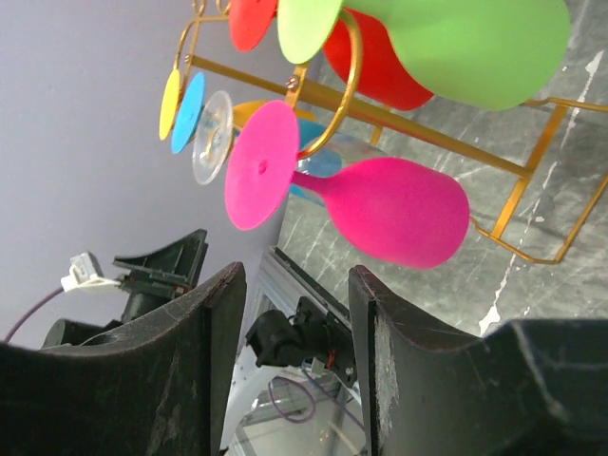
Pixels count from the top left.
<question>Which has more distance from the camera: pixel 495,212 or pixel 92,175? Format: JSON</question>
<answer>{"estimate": "pixel 92,175"}</answer>
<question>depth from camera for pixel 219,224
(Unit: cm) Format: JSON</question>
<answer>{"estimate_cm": 82.2}</answer>
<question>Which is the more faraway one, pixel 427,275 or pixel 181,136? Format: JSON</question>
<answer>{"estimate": "pixel 427,275"}</answer>
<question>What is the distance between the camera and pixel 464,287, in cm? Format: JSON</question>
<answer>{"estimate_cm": 47.7}</answer>
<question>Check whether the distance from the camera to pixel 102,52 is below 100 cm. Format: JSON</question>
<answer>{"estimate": true}</answer>
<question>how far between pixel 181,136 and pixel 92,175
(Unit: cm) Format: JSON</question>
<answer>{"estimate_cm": 42.2}</answer>
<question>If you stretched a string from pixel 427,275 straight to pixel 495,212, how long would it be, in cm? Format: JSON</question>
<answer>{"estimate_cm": 12.9}</answer>
